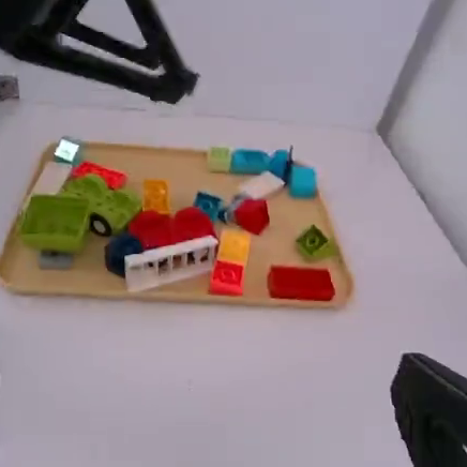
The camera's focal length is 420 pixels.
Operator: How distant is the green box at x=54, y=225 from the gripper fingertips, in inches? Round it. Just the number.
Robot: 15
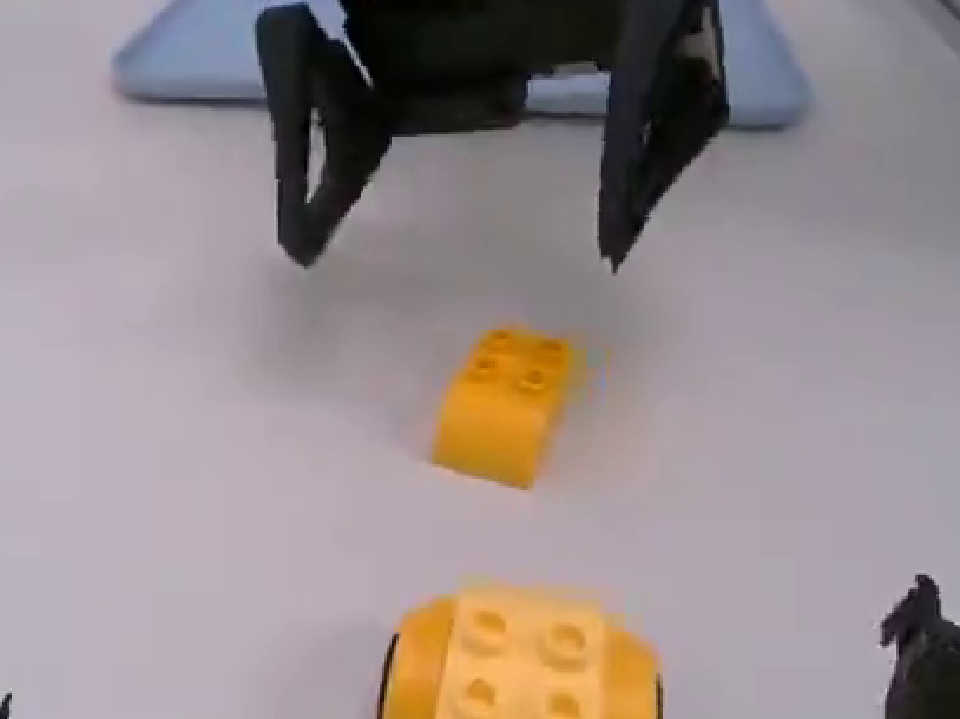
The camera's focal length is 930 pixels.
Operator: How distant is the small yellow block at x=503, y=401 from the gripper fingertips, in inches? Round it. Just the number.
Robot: 7
